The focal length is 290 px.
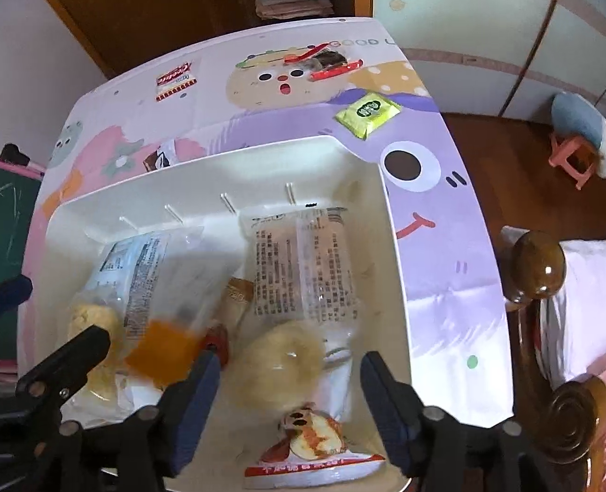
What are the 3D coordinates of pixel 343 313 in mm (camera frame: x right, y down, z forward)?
(29, 48, 203)

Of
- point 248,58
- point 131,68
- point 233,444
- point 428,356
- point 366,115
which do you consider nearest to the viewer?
point 233,444

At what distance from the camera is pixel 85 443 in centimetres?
5.0

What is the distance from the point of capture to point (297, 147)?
20.7 cm

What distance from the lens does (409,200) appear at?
0.895 ft

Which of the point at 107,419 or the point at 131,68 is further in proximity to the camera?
the point at 131,68

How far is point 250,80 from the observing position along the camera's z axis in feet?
1.188

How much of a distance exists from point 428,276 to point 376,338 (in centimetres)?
8.1

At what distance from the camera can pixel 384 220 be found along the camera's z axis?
184 millimetres

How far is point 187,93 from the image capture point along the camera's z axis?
372 millimetres

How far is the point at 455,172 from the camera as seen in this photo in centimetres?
27.8

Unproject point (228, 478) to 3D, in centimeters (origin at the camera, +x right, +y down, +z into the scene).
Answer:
(-5.2, 16.3, 14.8)

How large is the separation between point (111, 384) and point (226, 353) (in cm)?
9.8

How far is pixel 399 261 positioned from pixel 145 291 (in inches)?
7.86

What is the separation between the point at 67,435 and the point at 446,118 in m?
1.488

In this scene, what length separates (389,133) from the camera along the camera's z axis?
30.4 centimetres

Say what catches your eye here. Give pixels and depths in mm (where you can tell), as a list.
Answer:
- orange packet [163,345]: 178 mm
- wooden post [540,264]

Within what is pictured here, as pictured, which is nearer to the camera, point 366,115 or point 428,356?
point 428,356
